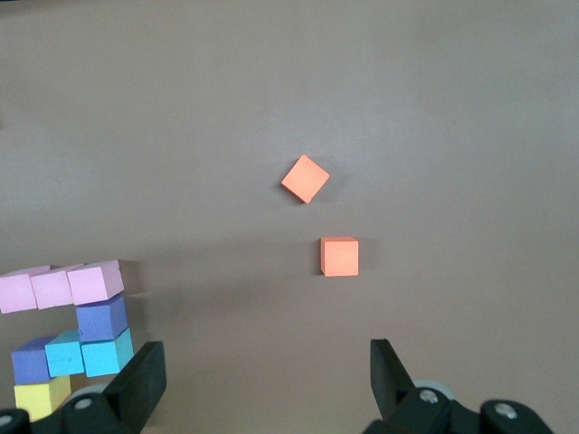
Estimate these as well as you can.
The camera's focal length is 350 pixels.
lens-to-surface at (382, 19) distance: 63.8 centimeters.
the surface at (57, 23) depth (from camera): 62.0 centimeters.
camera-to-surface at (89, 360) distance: 61.3 centimeters.
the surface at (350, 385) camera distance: 70.0 centimeters.
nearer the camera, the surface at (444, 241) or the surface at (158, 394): The surface at (158, 394).
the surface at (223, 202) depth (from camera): 65.8 centimeters.
